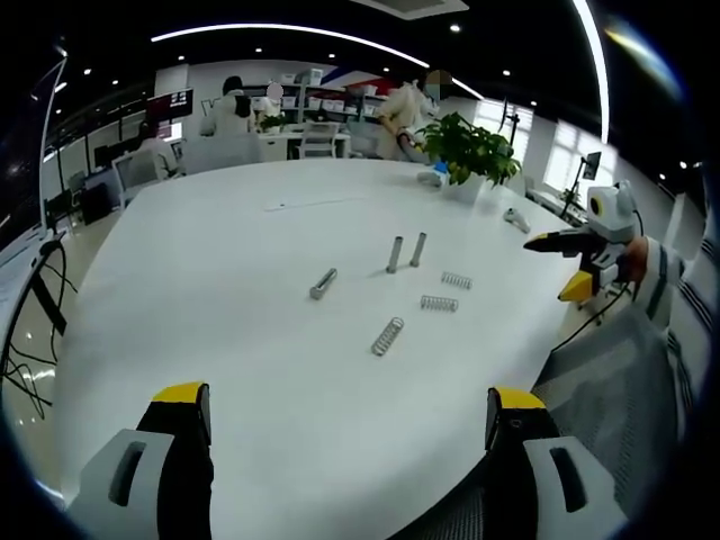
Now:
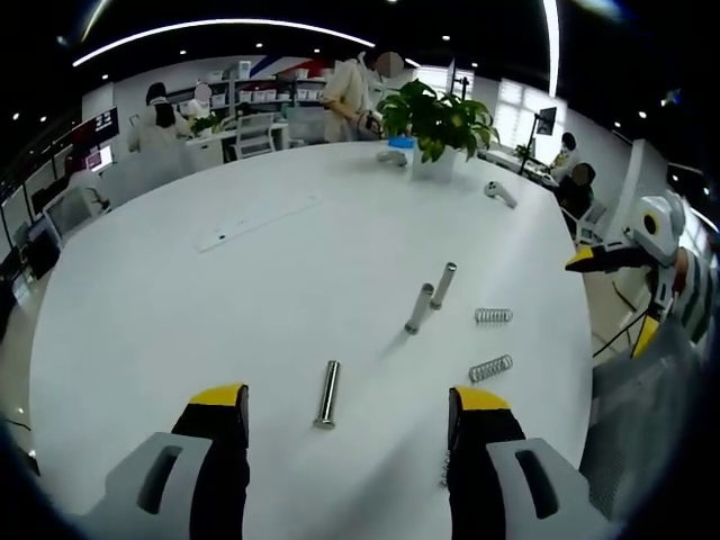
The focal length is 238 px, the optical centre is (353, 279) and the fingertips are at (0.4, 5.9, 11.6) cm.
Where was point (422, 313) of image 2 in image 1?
[397, 260]
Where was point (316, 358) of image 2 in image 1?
[323, 267]
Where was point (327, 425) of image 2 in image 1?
[319, 295]
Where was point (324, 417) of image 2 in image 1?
[319, 288]
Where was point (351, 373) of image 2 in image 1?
[341, 278]
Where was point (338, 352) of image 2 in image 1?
[338, 267]
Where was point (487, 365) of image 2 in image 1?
[438, 299]
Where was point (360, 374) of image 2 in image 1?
[346, 281]
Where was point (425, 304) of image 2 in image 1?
[398, 250]
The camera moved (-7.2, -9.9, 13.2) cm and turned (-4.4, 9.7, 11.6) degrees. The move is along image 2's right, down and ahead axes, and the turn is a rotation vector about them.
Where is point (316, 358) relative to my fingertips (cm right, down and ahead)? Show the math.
Same point in image 1: (323, 267)
Lens distortion: small
Without the rotation = (323, 267) rotated by (4.4, -9.7, -11.6) degrees = (277, 259)
Disparity in y = 259 - 358 = -99 px
Pixels from centre = 259 - 279 = -20 px
Depth = (focal length * move down - pixels from centre * move ahead) / disparity = (238 * (-9.9) - (-20) * 13.2) / (-99) = (-2356.2 - (-264)) / (-99) = -2092.2 / (-99) = 21.1 cm
Right of the camera ≈ -3.4 cm
Down from the camera ≈ 7.4 cm
From the fingertips = (right, down, depth) - fingertips = (-3.4, 7.4, 21.1) - (0.4, 5.9, 11.6) = (-3.8, 1.5, 9.5) cm
Is that point where the fingertips would close? no
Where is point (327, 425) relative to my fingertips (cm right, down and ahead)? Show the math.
Same point in image 1: (319, 295)
Lens distortion: too large to triangulate
Estimated depth ≈ 15.5 cm
Right of the camera ≈ -1.9 cm
Down from the camera ≈ 11.1 cm
From the fingertips = (right, down, depth) - fingertips = (-1.9, 11.1, 15.5) - (0.4, 5.9, 11.6) = (-2.3, 5.2, 3.9) cm
Is that point where the fingertips would close? no
